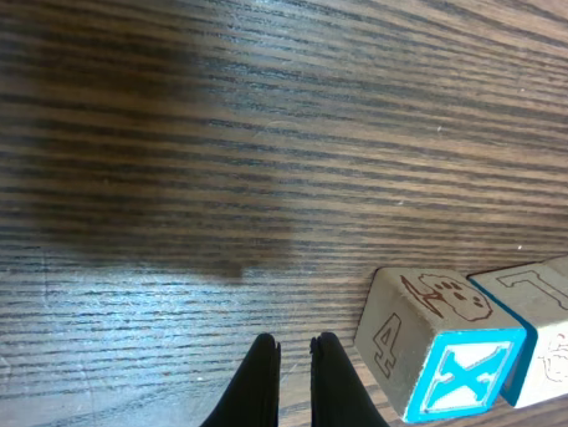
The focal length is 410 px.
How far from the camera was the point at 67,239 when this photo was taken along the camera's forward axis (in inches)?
3.59

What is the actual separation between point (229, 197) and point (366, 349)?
2.49 inches

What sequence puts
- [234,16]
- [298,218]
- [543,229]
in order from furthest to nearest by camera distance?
[543,229] → [298,218] → [234,16]

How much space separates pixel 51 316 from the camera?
0.320ft

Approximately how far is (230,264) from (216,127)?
0.036 m

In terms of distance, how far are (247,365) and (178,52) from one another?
0.064 meters

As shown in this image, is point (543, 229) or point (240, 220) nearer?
point (240, 220)

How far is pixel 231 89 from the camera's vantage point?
0.088 metres

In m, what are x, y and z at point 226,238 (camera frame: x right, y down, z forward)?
(-0.014, 0.006, 0.102)

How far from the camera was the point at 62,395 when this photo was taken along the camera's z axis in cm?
10.7

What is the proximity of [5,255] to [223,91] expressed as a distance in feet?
0.196

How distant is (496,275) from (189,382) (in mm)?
102

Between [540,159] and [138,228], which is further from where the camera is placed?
[540,159]

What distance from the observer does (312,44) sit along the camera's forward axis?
0.089 metres

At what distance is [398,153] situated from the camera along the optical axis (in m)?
0.106

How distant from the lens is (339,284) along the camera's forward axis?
0.118 metres

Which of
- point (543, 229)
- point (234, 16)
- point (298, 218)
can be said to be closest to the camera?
point (234, 16)

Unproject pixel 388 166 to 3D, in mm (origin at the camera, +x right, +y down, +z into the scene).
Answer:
(28, -13, 107)

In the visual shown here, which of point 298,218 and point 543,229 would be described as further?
point 543,229

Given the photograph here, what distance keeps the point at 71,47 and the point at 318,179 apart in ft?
0.198

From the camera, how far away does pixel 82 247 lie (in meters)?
0.093

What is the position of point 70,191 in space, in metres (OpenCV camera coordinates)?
(-0.046, -0.005, 0.087)

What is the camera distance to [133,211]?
0.304 feet
